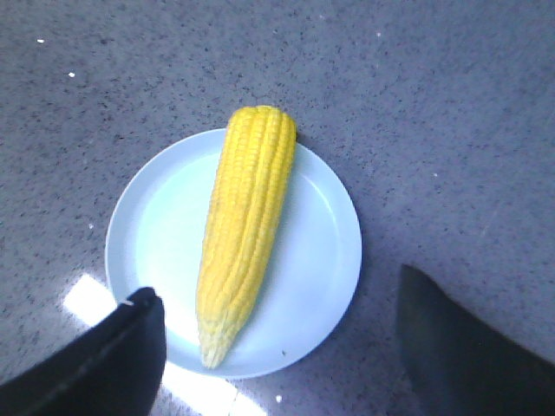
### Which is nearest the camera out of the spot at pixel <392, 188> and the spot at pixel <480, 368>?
The spot at pixel <480, 368>.

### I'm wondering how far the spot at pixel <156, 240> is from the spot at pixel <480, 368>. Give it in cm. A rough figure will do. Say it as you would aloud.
Twenty-eight centimetres.

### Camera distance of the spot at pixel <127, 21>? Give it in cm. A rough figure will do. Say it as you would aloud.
Thirty-eight centimetres.

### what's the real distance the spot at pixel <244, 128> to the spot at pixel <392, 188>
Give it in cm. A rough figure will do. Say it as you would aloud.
Thirteen centimetres.

